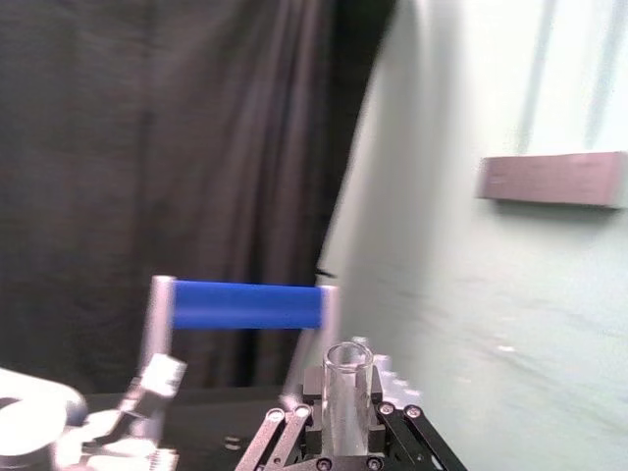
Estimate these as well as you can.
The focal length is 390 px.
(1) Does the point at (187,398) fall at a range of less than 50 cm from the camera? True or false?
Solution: False.
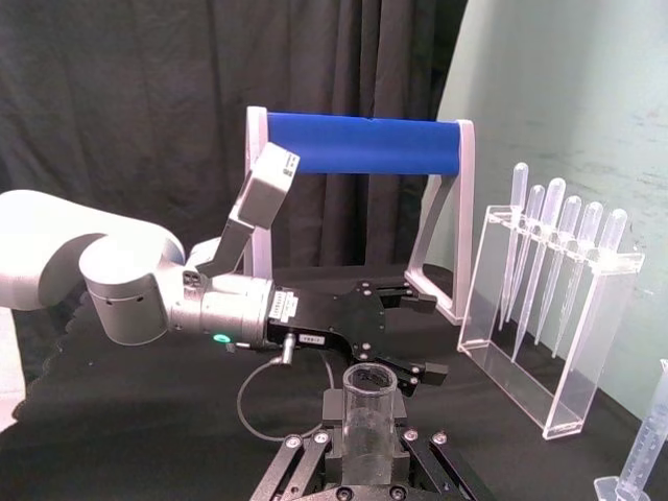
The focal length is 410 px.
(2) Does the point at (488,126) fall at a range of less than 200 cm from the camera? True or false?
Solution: True.
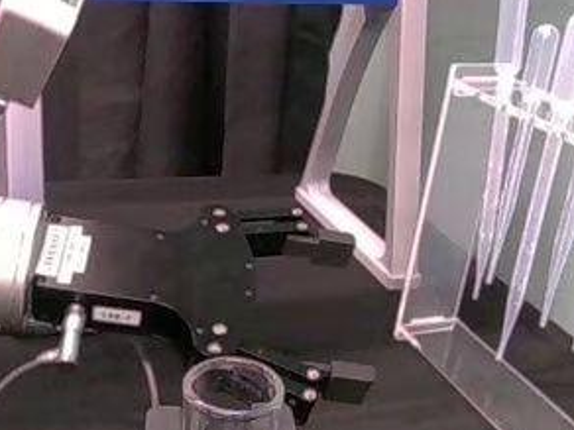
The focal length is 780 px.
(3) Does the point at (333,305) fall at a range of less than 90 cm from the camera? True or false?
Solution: True.
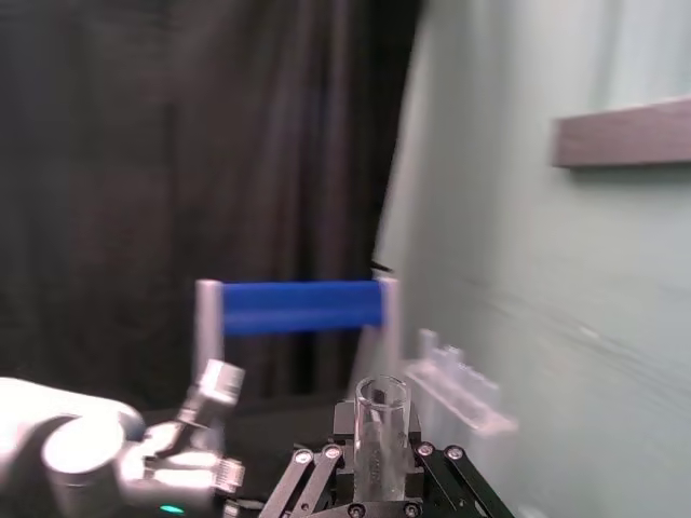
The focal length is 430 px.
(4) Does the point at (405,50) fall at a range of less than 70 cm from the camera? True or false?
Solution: False.
